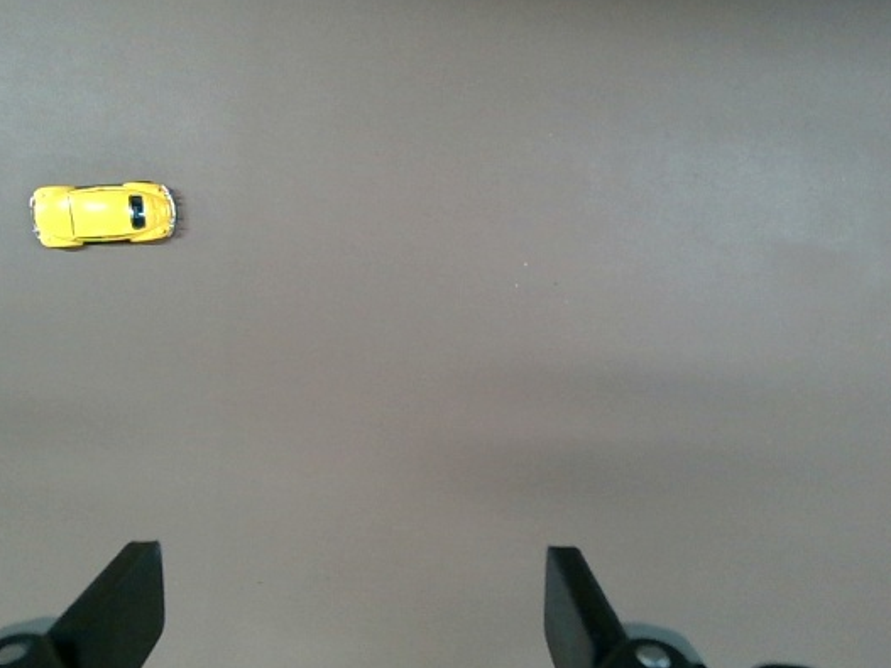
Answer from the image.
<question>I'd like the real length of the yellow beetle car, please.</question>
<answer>10.8 cm.</answer>
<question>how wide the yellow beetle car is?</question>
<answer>4.2 cm.</answer>
